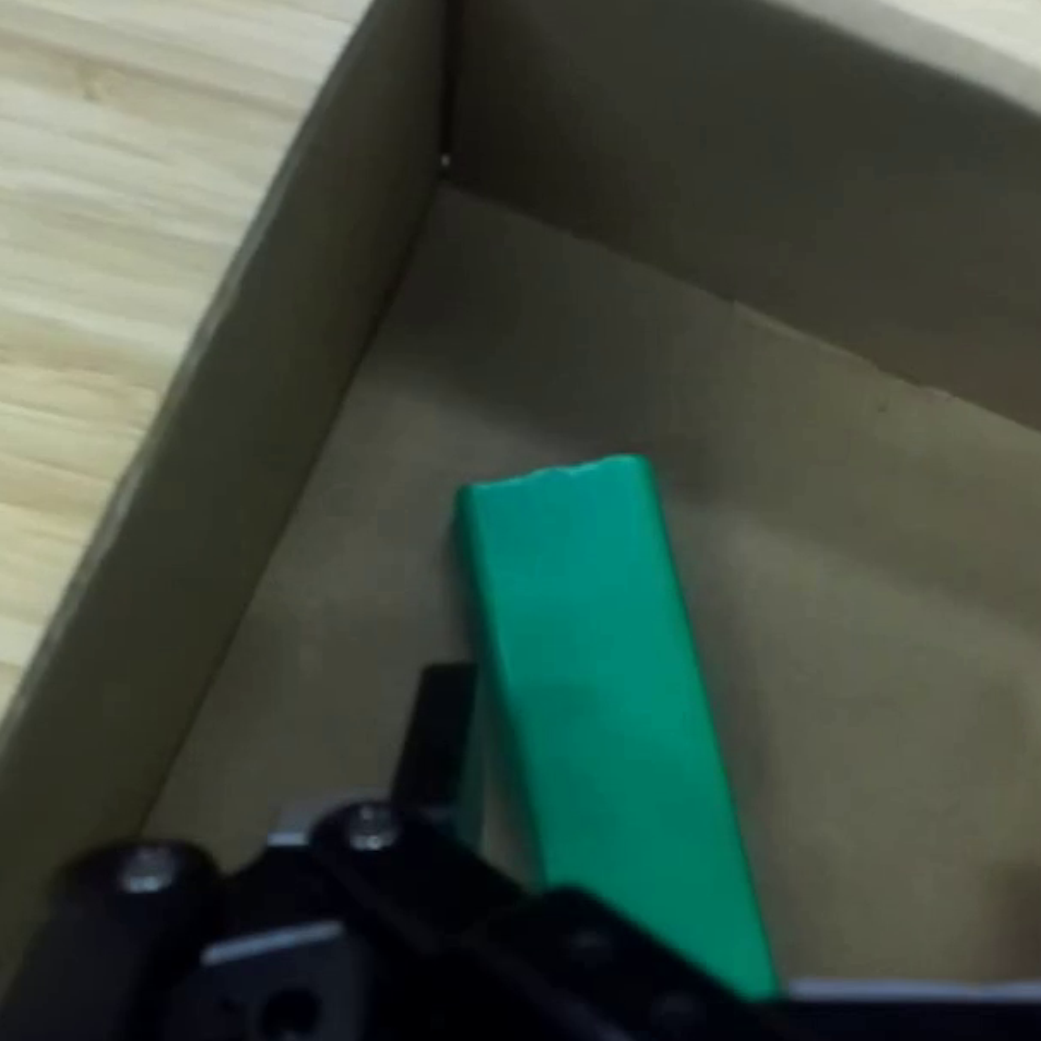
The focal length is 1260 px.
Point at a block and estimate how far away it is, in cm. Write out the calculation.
Location: (614, 705)
Opposite edges: (509, 767), (712, 717)
Size in pixels = sqrt((712 - 509)^2 + (767 - 717)^2) = 209 px
Physical size: about 2.9 cm
Distance from the camera = focal length * physical size / size in pixels = 1260 * 2.9 / 209 = 17.5 cm
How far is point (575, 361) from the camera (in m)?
0.197
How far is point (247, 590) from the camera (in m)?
0.179
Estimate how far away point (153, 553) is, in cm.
13.1
